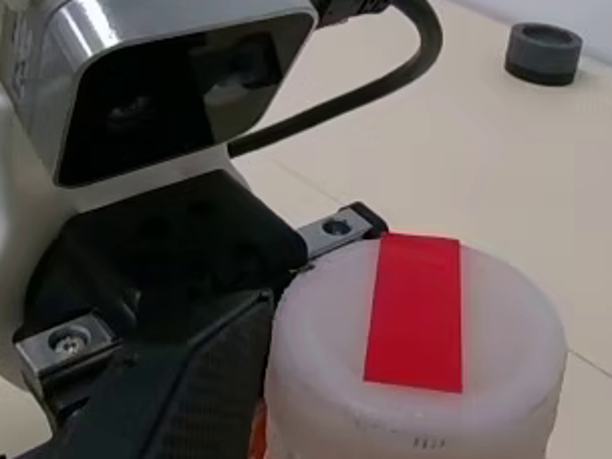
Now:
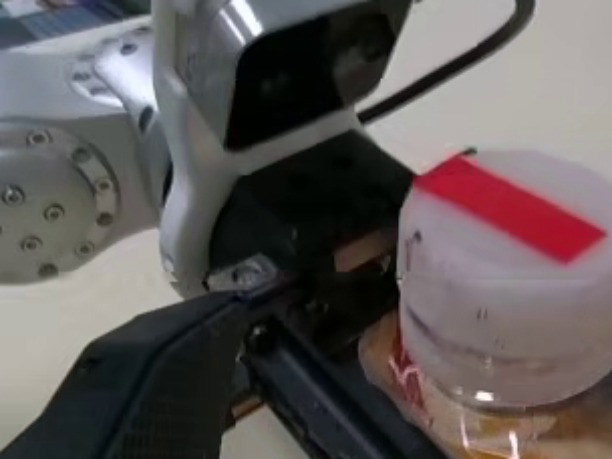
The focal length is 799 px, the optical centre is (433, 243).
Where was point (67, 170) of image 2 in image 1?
out of view
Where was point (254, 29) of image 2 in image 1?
[107, 37]
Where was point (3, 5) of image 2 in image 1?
out of view
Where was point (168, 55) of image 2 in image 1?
out of view
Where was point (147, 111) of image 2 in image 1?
out of view
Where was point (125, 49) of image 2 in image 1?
out of view
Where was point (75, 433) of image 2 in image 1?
on the gripper
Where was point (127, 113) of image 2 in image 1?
out of view
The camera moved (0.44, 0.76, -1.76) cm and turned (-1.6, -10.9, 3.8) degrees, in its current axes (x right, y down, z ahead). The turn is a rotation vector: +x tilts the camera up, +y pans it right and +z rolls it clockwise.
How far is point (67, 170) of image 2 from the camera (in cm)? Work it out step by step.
In image 1: out of view, so can't triangulate
Depth ≈ 22.8 cm
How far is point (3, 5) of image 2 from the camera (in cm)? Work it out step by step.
In image 1: out of view, so can't triangulate
Depth ≈ 102.3 cm
